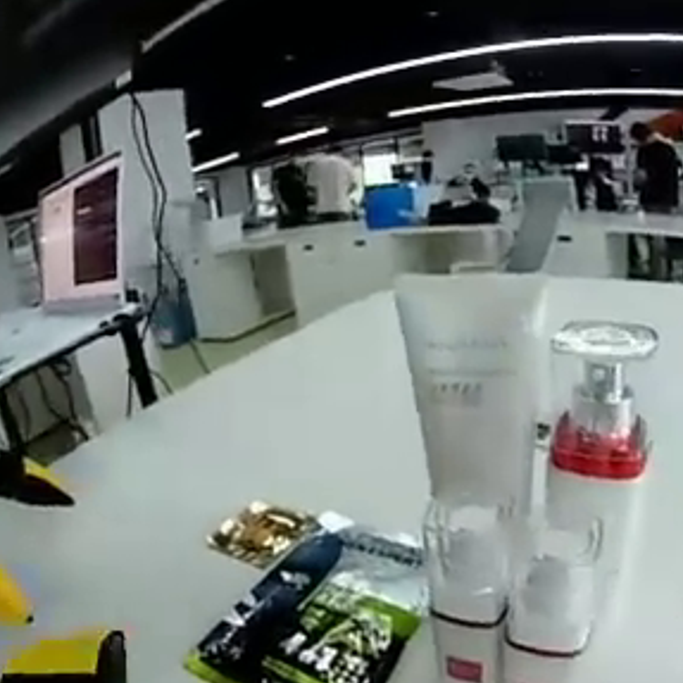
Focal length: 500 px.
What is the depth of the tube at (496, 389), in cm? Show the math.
Actual span ~ 5.1 cm
Edges: (415, 389), (541, 389)
Span in the image = 541 - 415 = 126 px
Distance from the camera = focal length * actual span / span in the image = 500 * 5.1 / 126 = 20.2 cm
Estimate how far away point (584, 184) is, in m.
3.162
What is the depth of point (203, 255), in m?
3.449
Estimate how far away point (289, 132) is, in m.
4.982
